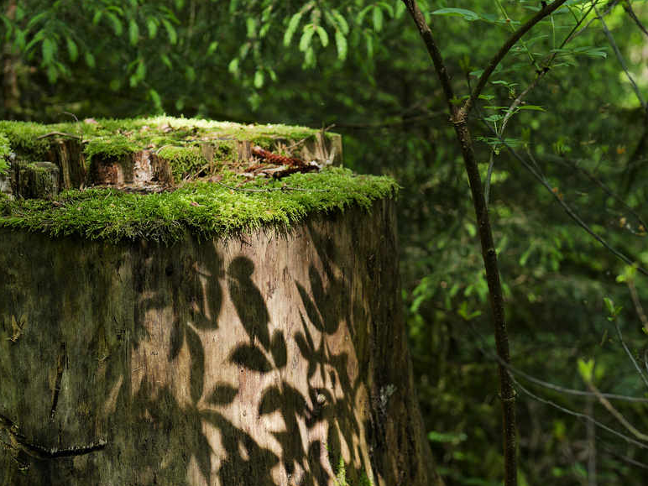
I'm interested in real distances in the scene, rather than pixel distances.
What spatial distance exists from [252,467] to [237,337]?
0.42m

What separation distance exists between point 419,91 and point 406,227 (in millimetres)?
1169

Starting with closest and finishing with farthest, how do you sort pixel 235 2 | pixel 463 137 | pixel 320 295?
pixel 463 137 < pixel 320 295 < pixel 235 2

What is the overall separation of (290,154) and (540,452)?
16.5 ft

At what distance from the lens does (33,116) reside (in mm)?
5282

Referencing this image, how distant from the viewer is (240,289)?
257 cm

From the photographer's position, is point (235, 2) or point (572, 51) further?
point (235, 2)

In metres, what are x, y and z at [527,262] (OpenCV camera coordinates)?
(1.61, 0.15, 6.41)

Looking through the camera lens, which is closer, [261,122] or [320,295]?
[320,295]

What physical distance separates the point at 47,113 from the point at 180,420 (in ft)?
11.5

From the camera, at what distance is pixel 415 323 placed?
597 cm

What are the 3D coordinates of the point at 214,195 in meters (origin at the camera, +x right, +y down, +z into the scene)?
(-0.35, -0.15, 2.70)

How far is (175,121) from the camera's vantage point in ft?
12.4

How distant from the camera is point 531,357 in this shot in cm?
648

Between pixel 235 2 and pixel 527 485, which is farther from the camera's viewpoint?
pixel 527 485

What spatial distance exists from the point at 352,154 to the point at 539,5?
11.4 feet

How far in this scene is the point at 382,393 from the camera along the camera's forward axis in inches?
122

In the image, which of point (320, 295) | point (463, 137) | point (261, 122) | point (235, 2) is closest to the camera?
point (463, 137)

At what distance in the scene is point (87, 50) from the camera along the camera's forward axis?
451 centimetres

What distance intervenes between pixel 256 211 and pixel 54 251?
0.62 m

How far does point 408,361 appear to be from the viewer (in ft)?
10.9

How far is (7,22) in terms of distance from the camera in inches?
175

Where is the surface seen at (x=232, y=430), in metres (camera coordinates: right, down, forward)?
(-0.28, 0.58, 2.55)
